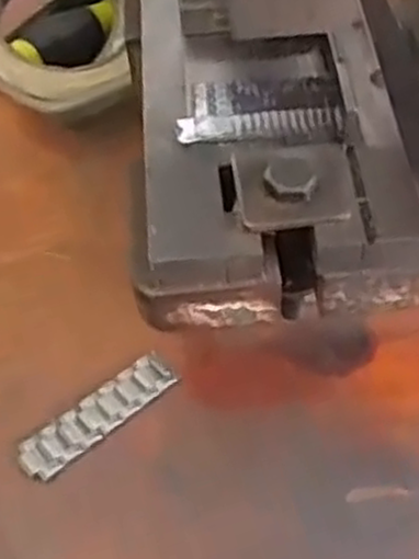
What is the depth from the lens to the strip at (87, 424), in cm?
36.6
